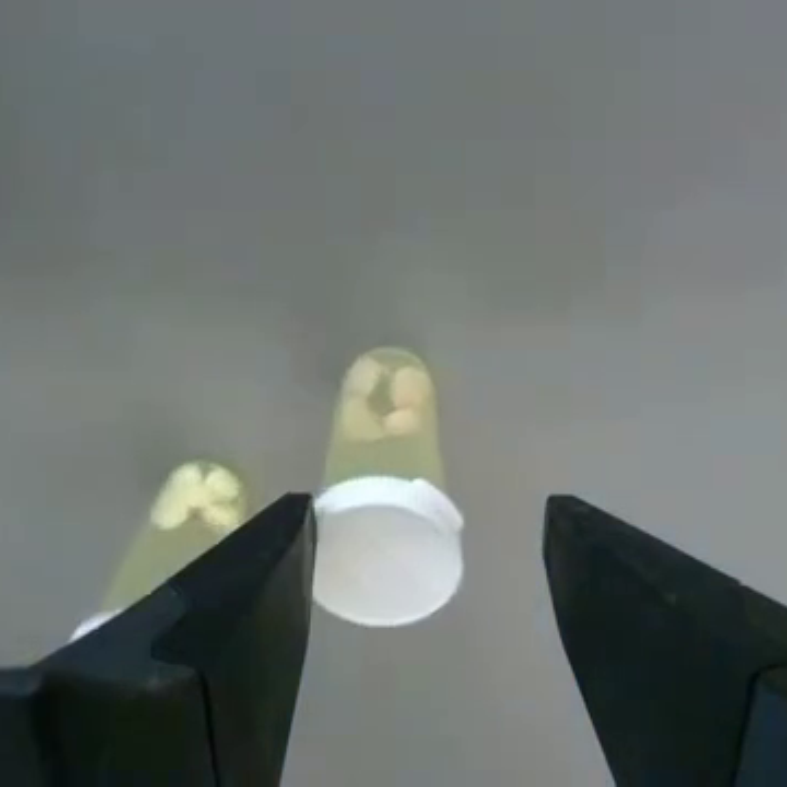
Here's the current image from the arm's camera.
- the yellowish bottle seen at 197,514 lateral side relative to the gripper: left
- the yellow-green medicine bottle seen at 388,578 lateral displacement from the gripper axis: left: 0.7 cm
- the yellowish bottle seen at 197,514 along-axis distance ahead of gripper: 4.9 cm
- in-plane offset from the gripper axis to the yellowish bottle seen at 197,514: left: 5.0 cm, then down: 2.6 cm
